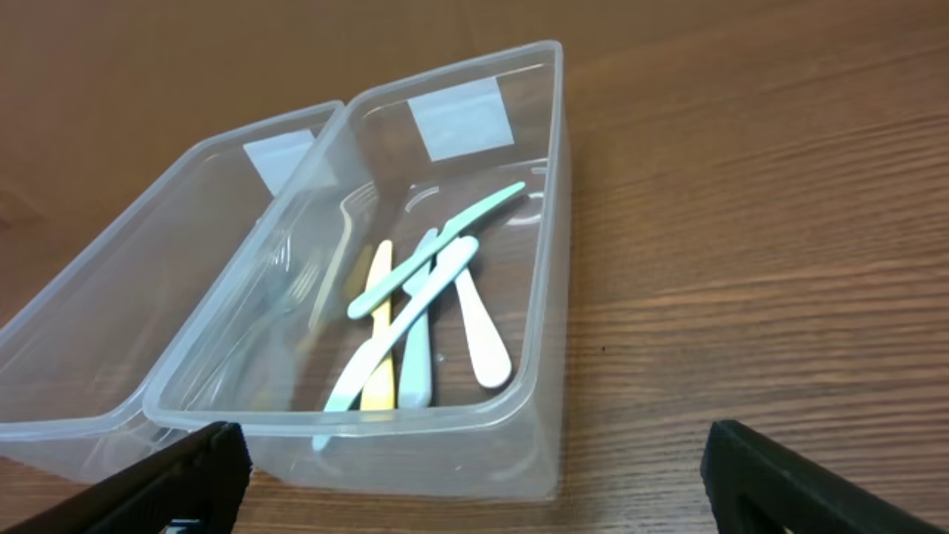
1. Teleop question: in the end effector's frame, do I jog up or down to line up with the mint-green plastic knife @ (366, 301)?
Down
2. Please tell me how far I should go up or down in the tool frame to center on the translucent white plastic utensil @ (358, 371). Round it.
5 in down
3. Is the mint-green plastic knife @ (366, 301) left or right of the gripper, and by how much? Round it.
3 in left
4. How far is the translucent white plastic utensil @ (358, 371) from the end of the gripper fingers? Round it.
9 in
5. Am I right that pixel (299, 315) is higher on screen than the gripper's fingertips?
Yep
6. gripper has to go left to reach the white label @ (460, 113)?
Yep
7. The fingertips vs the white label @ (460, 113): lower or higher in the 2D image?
Lower
